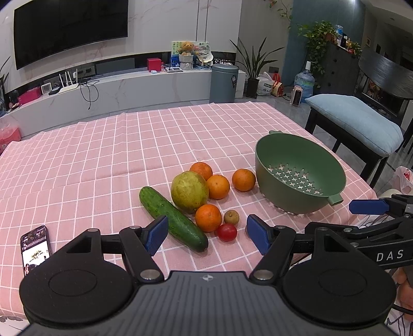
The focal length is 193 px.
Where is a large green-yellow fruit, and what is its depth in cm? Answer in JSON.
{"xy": [189, 192], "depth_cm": 29.5}
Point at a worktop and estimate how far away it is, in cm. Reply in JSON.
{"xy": [102, 160], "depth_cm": 42.0}
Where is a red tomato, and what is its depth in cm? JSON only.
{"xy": [227, 232], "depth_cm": 27.8}
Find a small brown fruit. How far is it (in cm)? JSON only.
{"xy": [231, 216], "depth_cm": 30.0}
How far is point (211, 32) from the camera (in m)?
1.650
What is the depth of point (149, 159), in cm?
43.3
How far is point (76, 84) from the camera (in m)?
1.356
